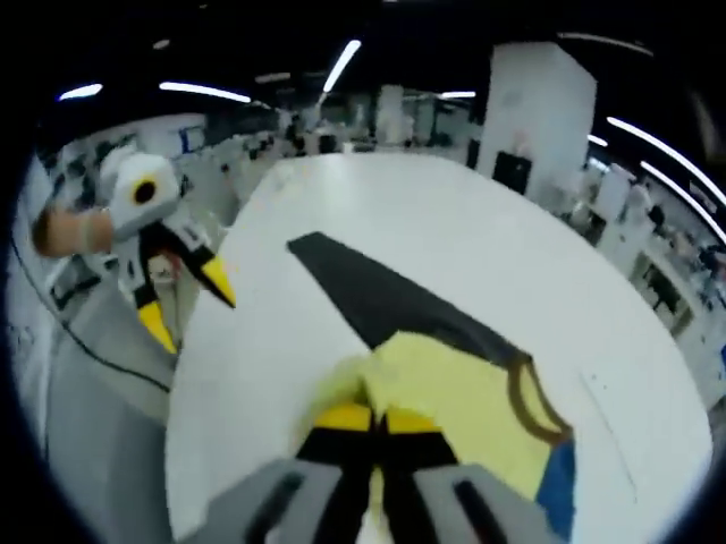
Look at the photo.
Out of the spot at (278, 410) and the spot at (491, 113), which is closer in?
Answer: spot at (278, 410)
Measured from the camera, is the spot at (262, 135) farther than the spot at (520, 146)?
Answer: Yes.
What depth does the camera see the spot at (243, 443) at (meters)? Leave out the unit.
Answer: 0.19
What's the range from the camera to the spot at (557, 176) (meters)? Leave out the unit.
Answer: 1.77
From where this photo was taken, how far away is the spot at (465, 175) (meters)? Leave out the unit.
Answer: 1.13
